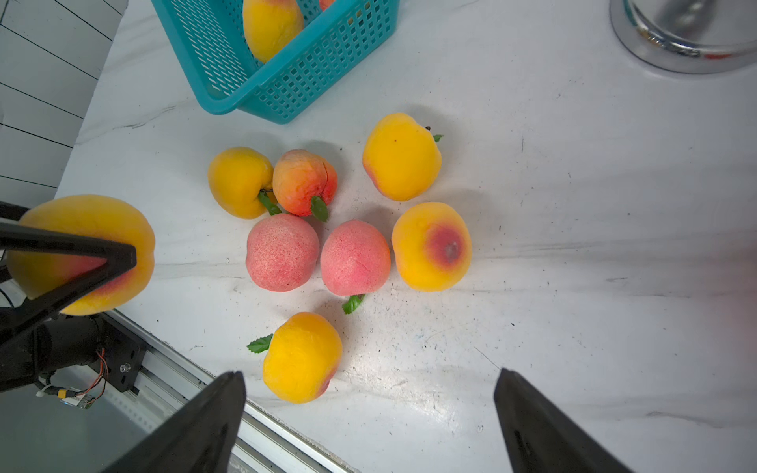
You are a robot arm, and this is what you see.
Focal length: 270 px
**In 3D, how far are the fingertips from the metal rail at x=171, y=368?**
The Euclidean distance from the gripper fingertips to the metal rail at x=171, y=368 is 40.4 centimeters.

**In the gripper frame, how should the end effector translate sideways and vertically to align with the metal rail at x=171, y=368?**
In the gripper's own frame, pointing the fingers straight at the metal rail at x=171, y=368 calls for a shift of 27.5 centimeters to the left and 22.9 centimeters down.

